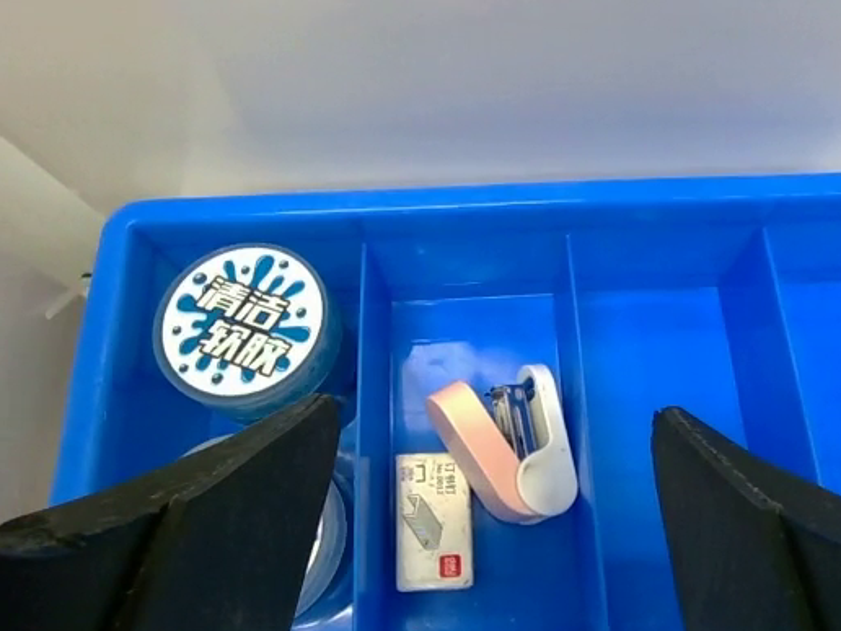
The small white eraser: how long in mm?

53 mm

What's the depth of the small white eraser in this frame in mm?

257 mm

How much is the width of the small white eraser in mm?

29 mm

